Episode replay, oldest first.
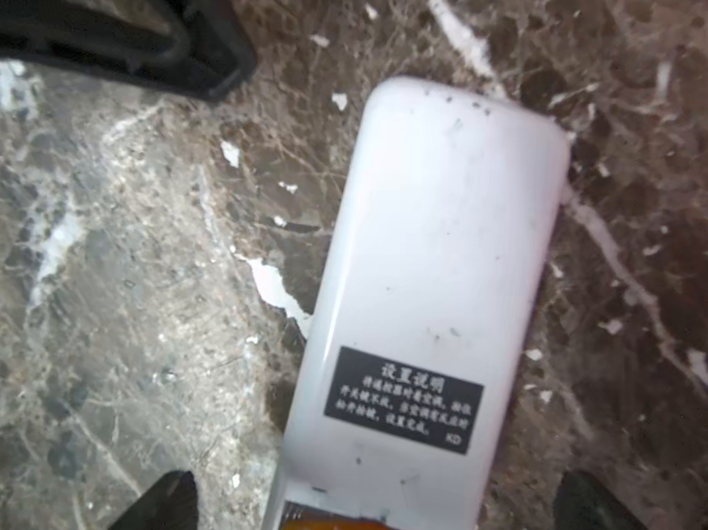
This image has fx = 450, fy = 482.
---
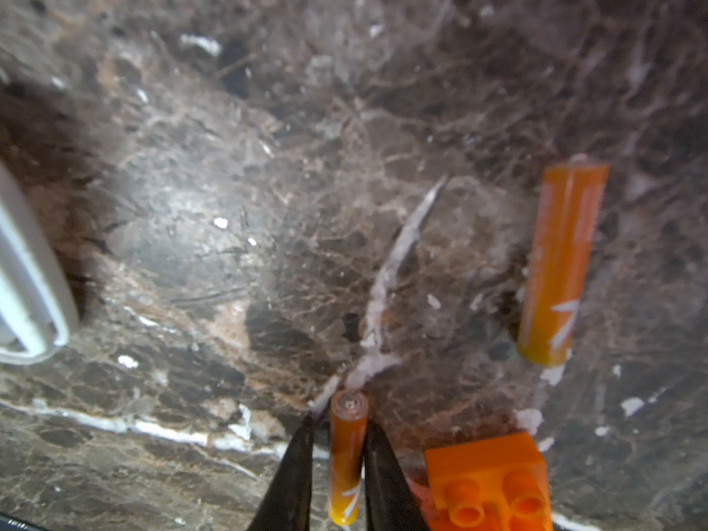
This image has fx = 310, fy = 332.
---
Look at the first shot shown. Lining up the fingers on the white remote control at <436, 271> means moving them 0.017 m right and 0.032 m up.
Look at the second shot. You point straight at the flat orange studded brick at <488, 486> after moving 0.044 m right and 0.001 m down.
